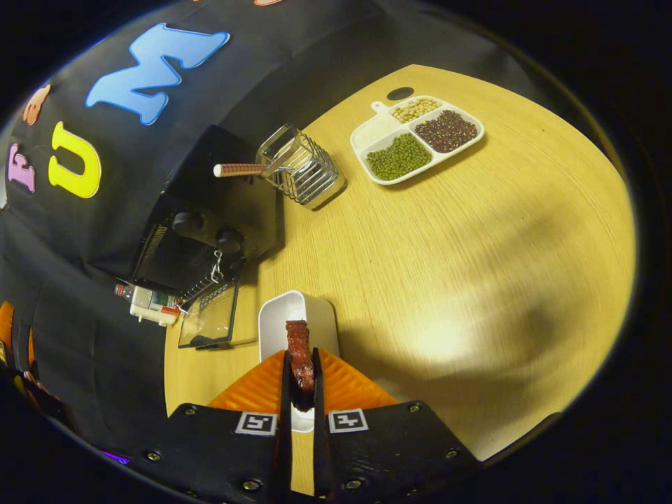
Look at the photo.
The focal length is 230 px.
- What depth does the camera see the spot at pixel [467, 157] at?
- 18.5 centimeters.
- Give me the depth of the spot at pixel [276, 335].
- 22.0 centimeters.
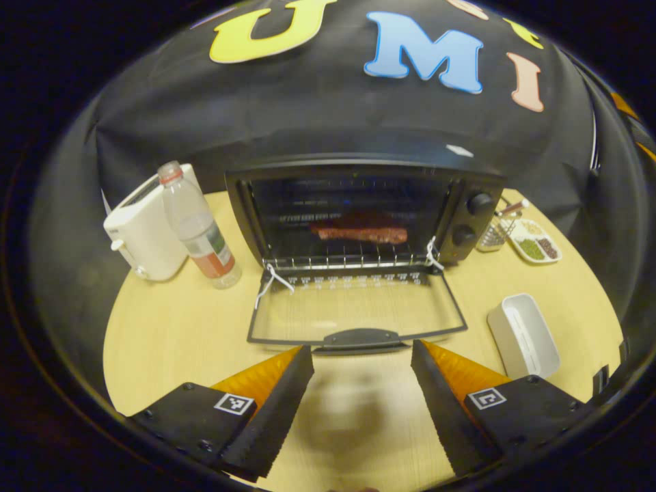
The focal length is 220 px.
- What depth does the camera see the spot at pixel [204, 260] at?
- 28.2 centimeters.
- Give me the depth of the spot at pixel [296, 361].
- 11.6 centimeters.
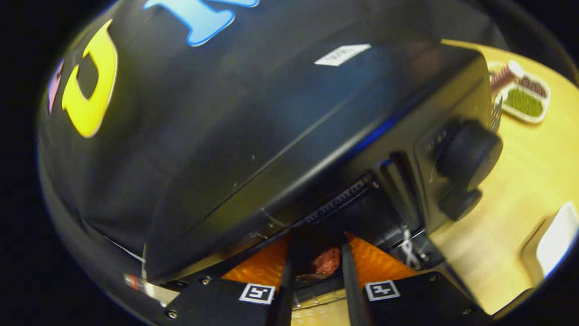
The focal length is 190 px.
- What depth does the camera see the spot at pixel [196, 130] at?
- 36.1 centimeters.
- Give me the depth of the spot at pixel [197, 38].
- 25.1 centimeters.
